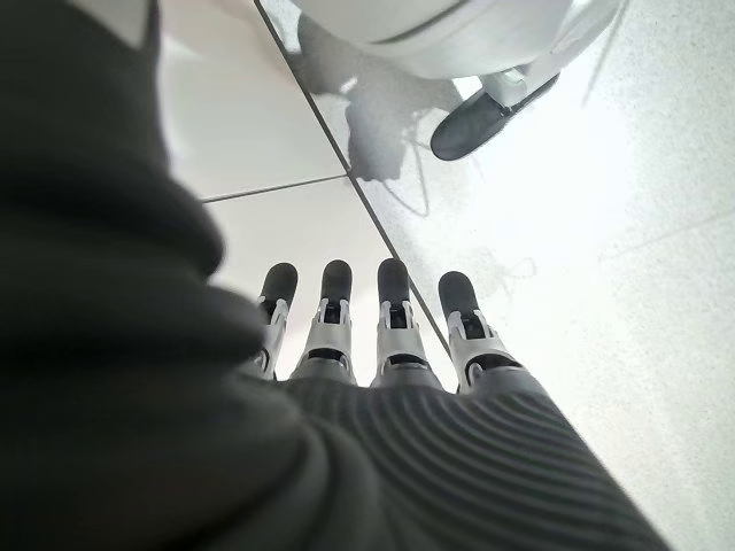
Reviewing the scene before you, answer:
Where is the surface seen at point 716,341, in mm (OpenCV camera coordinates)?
(531, 91, 464)

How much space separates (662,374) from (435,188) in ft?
1.419

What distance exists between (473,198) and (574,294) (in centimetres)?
21.0

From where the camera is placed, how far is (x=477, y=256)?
536 millimetres

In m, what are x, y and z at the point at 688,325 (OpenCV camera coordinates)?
(0.497, 0.069, 0.473)

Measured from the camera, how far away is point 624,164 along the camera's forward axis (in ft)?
1.477

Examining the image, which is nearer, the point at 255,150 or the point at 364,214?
the point at 255,150

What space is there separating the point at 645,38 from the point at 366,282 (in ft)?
1.473

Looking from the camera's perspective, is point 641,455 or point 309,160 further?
point 641,455

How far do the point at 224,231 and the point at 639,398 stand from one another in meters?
0.639

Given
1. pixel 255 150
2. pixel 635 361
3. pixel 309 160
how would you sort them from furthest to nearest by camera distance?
pixel 635 361, pixel 309 160, pixel 255 150

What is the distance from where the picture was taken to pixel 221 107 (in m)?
0.299

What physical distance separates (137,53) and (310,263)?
0.198 metres

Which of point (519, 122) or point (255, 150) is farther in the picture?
point (519, 122)

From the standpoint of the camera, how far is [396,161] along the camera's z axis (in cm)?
52.6

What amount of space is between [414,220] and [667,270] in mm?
353

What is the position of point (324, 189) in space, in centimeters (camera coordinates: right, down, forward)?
(-1.5, -10.2, 39.9)

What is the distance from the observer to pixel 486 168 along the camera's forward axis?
50.1 cm

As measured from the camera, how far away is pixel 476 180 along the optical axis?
0.509 m

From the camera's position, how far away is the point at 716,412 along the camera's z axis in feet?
1.574

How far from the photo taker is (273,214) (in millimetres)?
296

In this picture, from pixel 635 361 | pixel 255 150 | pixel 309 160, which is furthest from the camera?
pixel 635 361

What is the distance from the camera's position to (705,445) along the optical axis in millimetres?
490
